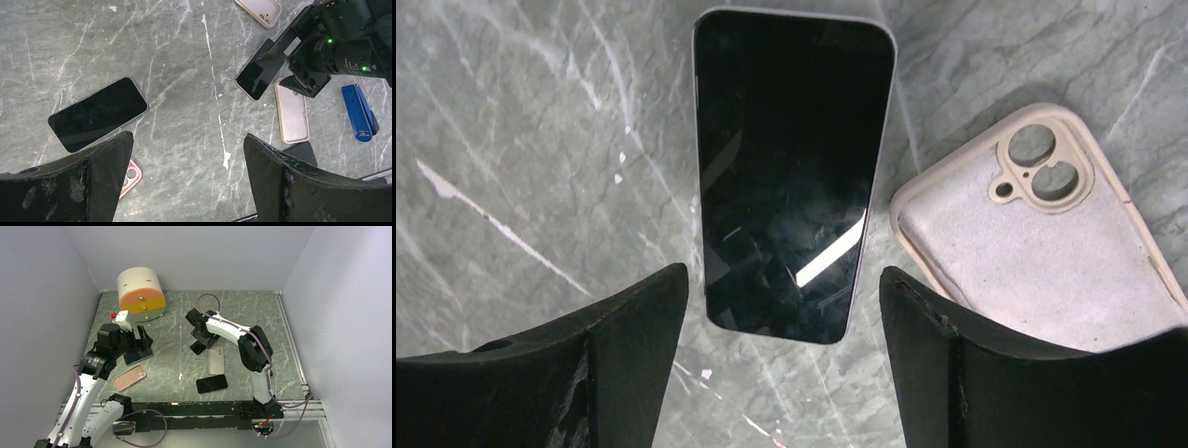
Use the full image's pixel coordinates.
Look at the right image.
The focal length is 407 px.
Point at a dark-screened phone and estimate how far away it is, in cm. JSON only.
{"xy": [793, 177], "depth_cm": 16.2}
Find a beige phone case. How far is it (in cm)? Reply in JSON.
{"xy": [1041, 252], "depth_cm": 17.1}
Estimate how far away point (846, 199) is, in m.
0.16
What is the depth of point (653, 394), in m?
0.12
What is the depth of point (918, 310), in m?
0.10
